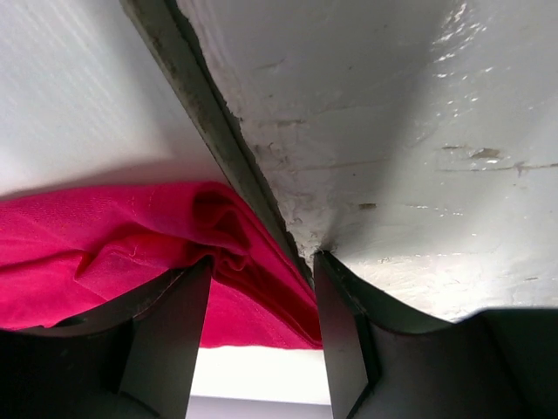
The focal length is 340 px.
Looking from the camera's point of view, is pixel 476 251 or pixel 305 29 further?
pixel 476 251

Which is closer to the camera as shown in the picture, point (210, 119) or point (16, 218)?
point (210, 119)

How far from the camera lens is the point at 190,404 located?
2.183 ft

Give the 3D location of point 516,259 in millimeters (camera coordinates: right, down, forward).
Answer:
(94, 17, 131)

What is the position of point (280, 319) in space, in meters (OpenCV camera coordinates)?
(0.003, 0.052, 0.170)

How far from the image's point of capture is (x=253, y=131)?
0.297 feet

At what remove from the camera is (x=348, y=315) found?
82 millimetres

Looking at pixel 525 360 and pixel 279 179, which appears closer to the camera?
pixel 525 360

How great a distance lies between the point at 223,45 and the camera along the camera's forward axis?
7.1 centimetres

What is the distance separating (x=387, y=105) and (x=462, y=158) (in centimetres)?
2.8

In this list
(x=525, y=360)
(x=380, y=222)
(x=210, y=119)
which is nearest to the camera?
(x=525, y=360)

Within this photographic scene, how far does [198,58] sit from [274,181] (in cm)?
4.2

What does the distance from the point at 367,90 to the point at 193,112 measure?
0.044 m

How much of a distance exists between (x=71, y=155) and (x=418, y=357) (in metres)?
0.109

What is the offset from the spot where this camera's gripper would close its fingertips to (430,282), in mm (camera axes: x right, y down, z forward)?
(76, 14, 5)

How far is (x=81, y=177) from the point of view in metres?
0.114

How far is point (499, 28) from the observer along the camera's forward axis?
6.3 centimetres

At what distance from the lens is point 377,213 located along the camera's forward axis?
0.374 ft

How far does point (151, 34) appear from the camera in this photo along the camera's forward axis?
72mm

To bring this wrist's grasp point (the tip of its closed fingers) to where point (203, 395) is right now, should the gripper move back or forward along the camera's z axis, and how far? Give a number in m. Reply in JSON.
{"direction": "forward", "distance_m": 0.515}

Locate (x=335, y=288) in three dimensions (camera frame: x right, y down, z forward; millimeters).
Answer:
(17, 21, 98)

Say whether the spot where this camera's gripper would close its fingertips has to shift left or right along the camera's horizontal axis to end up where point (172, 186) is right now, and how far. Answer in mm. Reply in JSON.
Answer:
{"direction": "left", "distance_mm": 28}

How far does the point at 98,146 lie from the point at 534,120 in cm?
11.5

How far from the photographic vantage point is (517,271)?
5.50 inches

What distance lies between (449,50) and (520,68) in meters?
0.016

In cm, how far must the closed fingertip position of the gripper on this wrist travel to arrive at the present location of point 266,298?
2.4

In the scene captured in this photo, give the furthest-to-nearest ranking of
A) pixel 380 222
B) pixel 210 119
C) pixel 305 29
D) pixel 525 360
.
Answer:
pixel 380 222 → pixel 210 119 → pixel 305 29 → pixel 525 360
